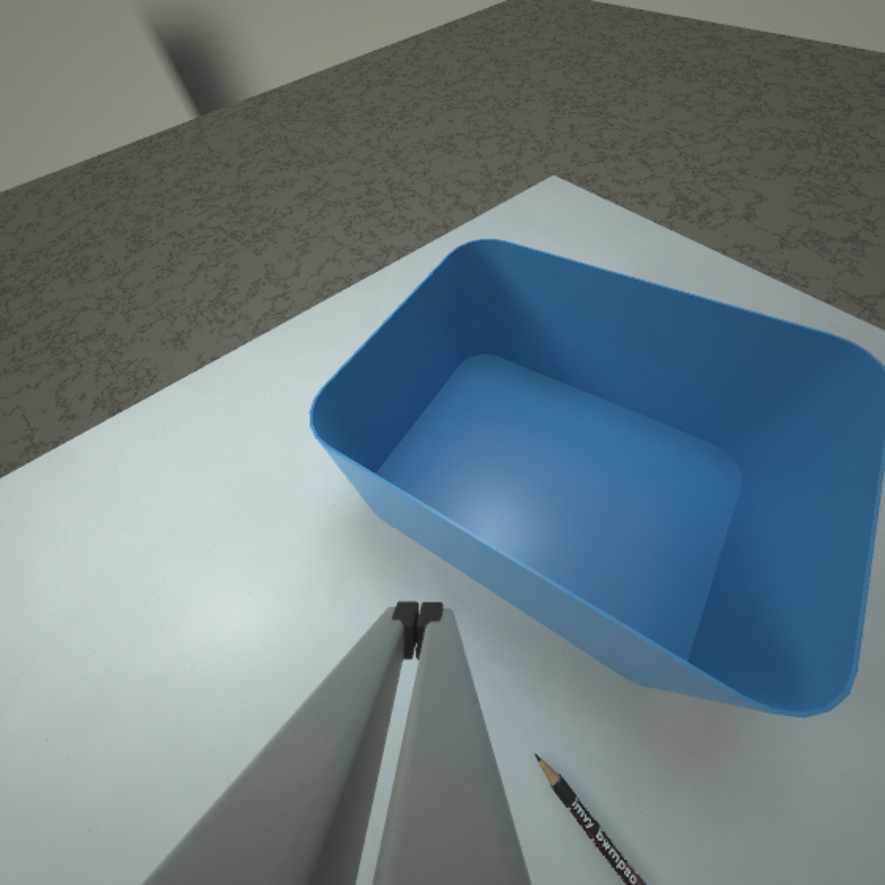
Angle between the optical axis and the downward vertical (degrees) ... 30
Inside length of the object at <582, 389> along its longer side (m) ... 0.302
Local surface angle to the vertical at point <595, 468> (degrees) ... 90
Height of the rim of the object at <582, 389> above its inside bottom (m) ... 0.142
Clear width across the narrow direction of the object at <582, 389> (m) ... 0.230
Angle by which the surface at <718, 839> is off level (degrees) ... 0
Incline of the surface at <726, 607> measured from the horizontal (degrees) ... 90
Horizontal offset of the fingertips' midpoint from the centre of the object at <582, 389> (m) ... 0.162
